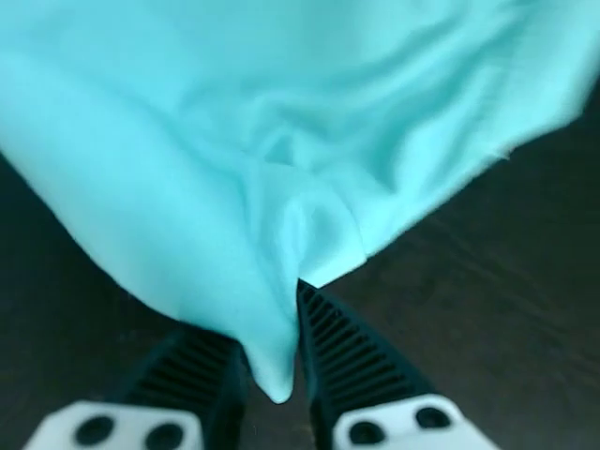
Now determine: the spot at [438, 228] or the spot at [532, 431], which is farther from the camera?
spot at [532, 431]
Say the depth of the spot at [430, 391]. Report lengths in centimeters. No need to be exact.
9
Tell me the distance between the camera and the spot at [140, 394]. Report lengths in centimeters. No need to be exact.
8
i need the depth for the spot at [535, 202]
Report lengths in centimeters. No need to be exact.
16
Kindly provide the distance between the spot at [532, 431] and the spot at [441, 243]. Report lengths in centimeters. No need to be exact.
12
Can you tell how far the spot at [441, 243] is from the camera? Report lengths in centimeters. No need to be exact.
17
